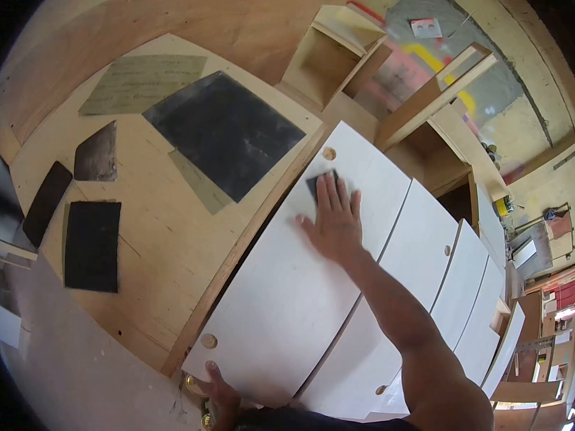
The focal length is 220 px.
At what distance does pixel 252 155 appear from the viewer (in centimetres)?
38.7

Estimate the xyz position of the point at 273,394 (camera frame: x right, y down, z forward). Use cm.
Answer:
(-4.0, 37.6, 35.2)

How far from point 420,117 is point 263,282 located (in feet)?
5.840

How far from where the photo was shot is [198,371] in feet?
1.071

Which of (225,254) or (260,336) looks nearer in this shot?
(225,254)

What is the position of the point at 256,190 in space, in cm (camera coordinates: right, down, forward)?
(-5.3, -4.2, 37.0)

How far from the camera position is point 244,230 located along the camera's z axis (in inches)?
13.33

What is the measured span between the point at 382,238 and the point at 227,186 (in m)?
0.350

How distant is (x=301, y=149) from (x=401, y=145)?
2.305 m

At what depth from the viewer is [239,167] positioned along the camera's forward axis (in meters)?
0.370

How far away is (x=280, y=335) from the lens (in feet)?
1.228

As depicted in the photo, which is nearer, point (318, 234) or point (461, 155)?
point (318, 234)

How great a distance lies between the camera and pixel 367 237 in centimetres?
45.8

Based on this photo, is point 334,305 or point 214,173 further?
point 334,305

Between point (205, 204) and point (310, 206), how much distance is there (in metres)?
0.203

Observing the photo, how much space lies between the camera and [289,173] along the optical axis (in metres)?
0.410

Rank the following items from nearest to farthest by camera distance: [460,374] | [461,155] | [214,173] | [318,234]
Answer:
1. [460,374]
2. [214,173]
3. [318,234]
4. [461,155]

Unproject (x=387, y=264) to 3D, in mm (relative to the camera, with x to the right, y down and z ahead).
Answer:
(230, 114, 464)

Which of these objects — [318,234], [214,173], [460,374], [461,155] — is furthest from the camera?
[461,155]

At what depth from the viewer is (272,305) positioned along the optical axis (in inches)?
14.85

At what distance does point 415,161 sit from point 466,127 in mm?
864

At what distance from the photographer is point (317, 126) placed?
0.476 meters

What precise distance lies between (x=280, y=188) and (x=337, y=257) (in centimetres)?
16.2
